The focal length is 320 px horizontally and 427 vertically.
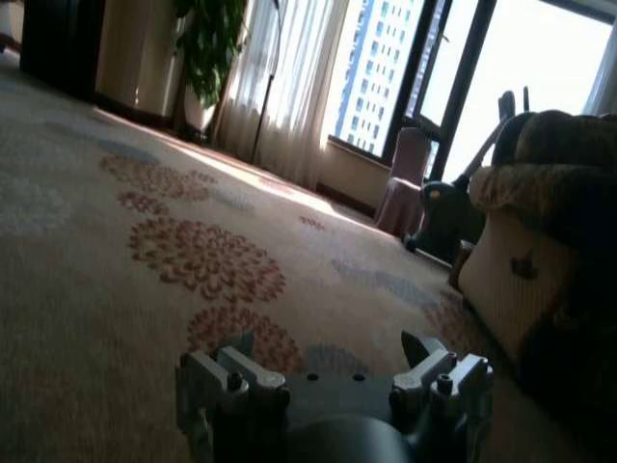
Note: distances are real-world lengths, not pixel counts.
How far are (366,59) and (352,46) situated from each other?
0.668 feet

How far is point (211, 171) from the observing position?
8.050 feet

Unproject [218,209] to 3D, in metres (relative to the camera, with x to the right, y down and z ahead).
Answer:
(-0.493, -0.097, 1.670)

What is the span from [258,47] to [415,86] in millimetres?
1867

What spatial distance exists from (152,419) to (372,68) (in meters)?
3.713

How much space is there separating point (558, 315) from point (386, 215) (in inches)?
81.67

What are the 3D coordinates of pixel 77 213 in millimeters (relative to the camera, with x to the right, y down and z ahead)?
(-780, -51, 1044)

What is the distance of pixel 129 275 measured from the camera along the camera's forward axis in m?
0.864

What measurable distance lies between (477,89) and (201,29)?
2.979m

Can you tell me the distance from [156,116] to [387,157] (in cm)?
262.2

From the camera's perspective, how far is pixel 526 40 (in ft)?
11.087

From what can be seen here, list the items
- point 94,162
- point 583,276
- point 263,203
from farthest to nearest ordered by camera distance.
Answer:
point 263,203 > point 94,162 > point 583,276

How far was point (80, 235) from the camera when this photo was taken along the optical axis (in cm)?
93.6

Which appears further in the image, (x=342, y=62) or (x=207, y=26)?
(x=342, y=62)

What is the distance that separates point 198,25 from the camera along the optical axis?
295.5 centimetres

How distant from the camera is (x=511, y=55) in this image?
3.419 meters

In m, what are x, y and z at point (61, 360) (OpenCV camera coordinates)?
(-0.450, 0.171, 0.562)

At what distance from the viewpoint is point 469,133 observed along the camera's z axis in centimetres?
356.8

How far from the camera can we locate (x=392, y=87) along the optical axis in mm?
3670

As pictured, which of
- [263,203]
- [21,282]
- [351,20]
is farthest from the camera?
[351,20]

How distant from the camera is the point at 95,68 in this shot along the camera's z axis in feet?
9.722

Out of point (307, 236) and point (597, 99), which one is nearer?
point (307, 236)

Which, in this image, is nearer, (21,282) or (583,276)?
(21,282)
